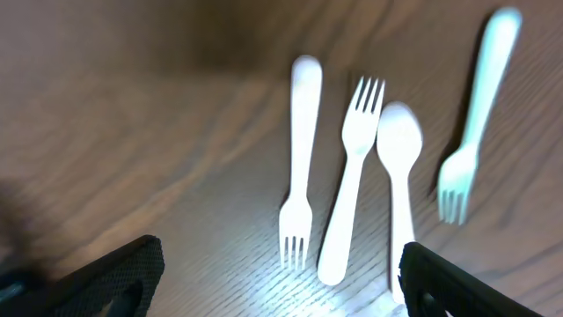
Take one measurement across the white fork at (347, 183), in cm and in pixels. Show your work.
Physical size ≈ 16.6 cm
Edges: (326, 283), (370, 79)
Apparent size = sqrt((370 - 326)^2 + (283 - 79)^2) = 209 px
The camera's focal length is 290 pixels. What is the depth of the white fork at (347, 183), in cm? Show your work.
Depth = focal length * physical size / apparent size = 290 * 16.6 / 209 = 23.0 cm
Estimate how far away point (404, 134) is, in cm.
22.1
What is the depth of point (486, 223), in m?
0.23
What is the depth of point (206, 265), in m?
0.23
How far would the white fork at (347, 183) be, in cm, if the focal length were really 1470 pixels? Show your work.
Depth = focal length * physical size / apparent size = 1470 * 16.6 / 209 = 116.8 cm
